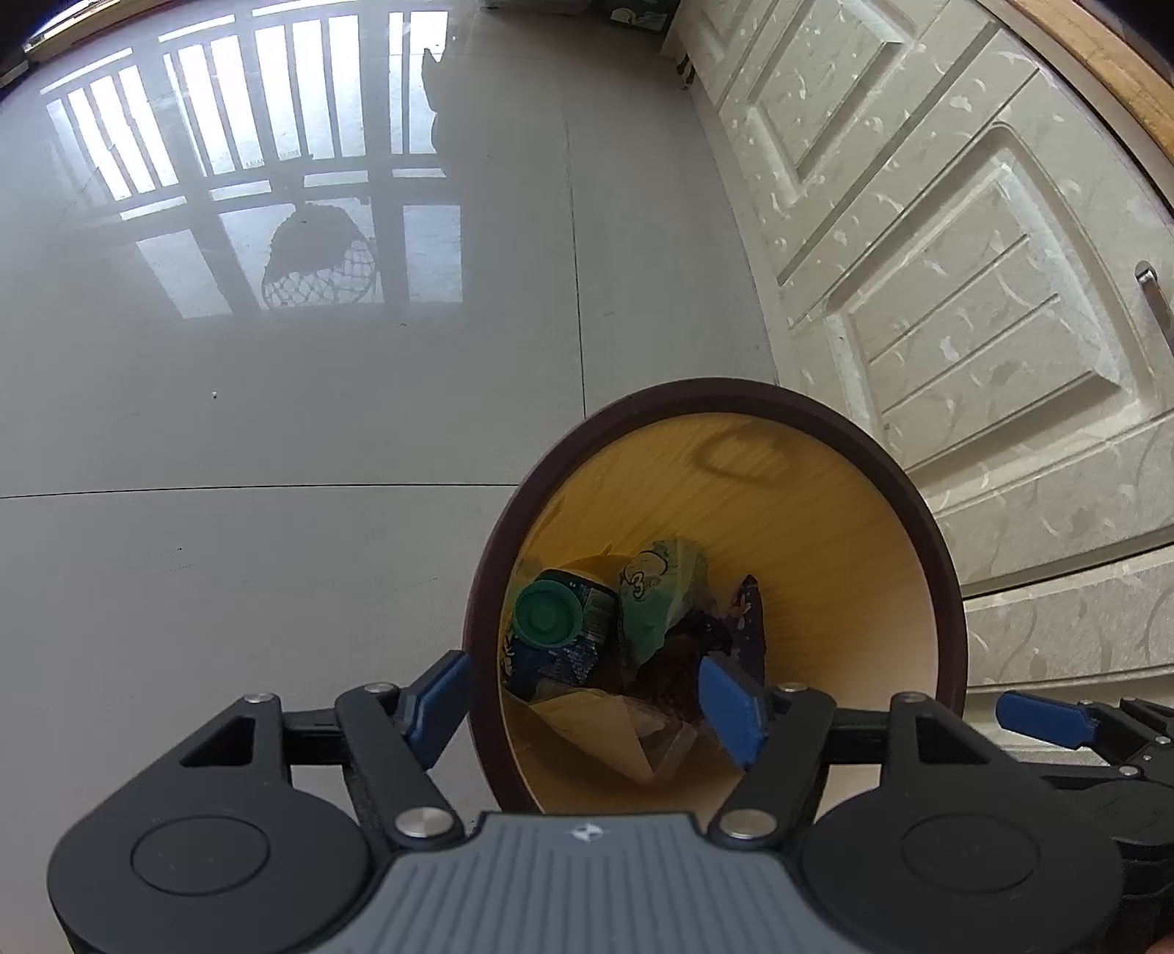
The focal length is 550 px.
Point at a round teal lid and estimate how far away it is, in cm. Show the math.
Pixel: (548, 614)
Edges: (548, 580), (548, 648)
Size in pixels = 648 - 580 = 68 px
Actual size ~ 5.0 cm
Distance = focal length * actual size / size in pixels = 550 * 5.0 / 68 = 40.4 cm
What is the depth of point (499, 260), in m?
0.535
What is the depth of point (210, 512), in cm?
40.9
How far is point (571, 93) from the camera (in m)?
0.647
